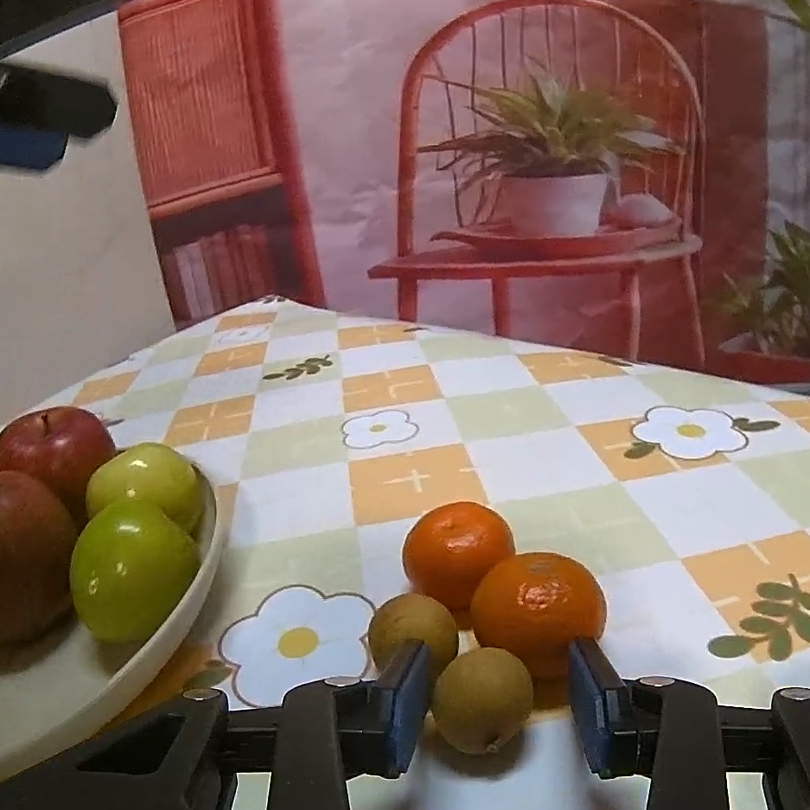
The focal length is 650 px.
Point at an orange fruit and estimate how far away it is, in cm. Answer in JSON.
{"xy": [540, 601], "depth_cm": 17.2}
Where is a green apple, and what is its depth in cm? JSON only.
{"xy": [132, 570], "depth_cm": 17.9}
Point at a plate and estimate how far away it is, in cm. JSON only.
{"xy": [8, 711], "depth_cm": 16.8}
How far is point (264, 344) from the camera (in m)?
0.469
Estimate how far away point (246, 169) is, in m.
0.673
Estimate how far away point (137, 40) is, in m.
0.544
